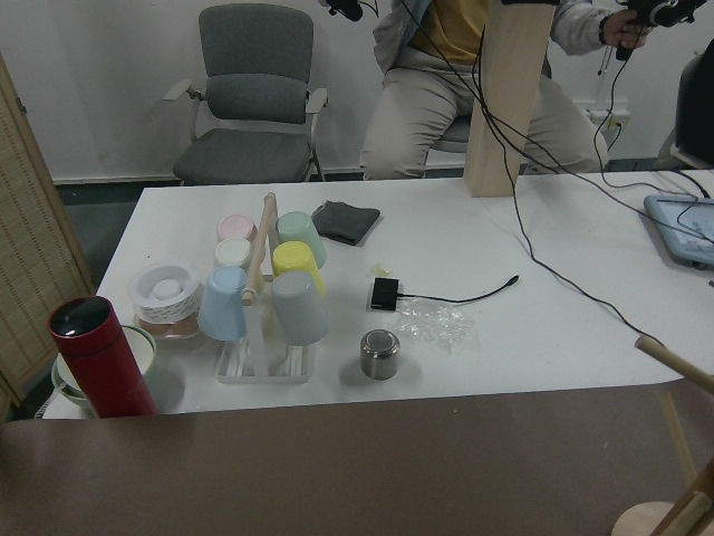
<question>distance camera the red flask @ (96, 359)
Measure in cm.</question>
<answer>Roughly 50.5cm.</answer>
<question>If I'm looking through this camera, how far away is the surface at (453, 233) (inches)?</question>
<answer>Roughly 35.2in.</answer>
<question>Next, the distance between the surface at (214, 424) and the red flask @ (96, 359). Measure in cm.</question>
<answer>Roughly 14.6cm.</answer>
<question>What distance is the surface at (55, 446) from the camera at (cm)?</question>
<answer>Roughly 56.7cm.</answer>
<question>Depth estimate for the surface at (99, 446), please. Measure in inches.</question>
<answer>Roughly 22.2in.</answer>
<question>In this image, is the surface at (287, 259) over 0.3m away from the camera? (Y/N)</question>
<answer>Y.</answer>
